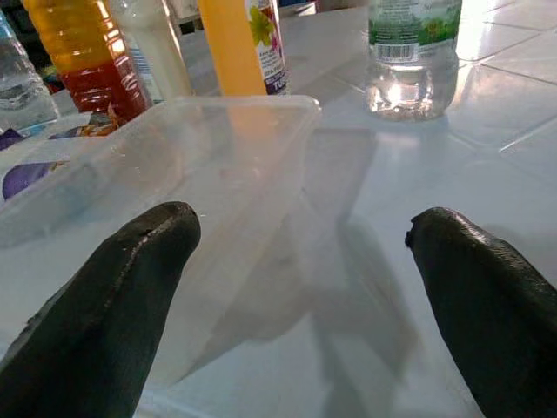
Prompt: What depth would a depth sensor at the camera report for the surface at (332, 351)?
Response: approx. 12.3 centimetres

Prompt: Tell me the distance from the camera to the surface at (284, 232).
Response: approx. 17.9 centimetres

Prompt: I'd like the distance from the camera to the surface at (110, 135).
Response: approx. 24.2 centimetres

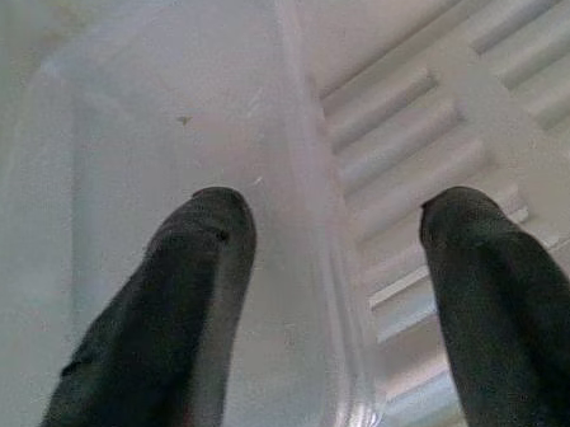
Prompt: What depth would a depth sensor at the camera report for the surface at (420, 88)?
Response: approx. 34.5 centimetres

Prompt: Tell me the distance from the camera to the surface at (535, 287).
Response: approx. 6.5 centimetres

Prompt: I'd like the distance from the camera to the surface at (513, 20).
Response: approx. 31.7 centimetres

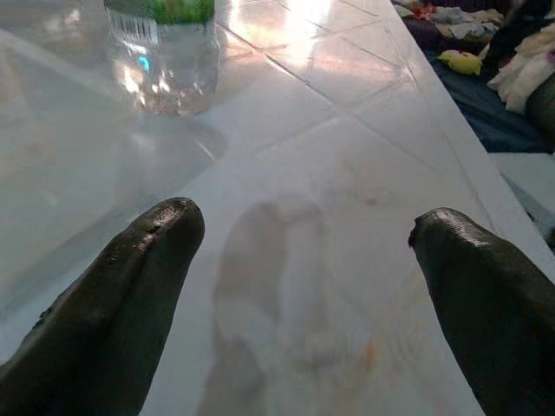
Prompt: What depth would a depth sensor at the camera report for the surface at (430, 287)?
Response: approx. 9.3 centimetres

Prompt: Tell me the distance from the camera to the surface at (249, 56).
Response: approx. 29.0 centimetres

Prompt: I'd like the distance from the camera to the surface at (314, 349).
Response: approx. 11.8 centimetres

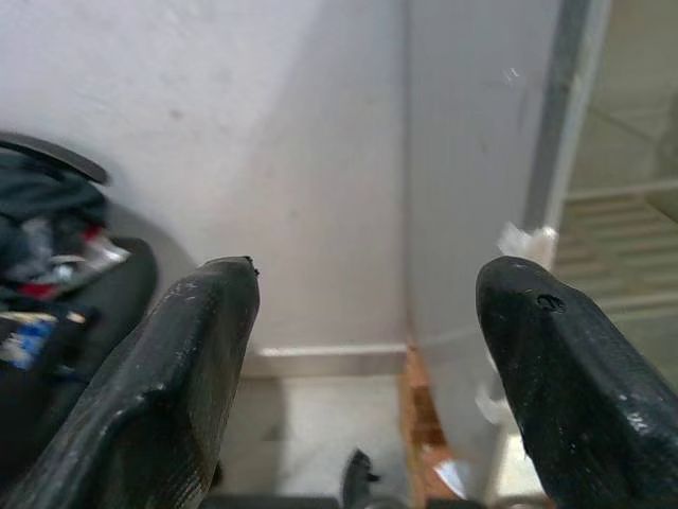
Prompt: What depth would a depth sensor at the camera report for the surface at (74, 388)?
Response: approx. 55.1 centimetres

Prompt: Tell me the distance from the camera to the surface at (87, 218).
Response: approx. 72.4 centimetres

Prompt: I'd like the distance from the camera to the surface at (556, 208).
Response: approx. 33.8 centimetres

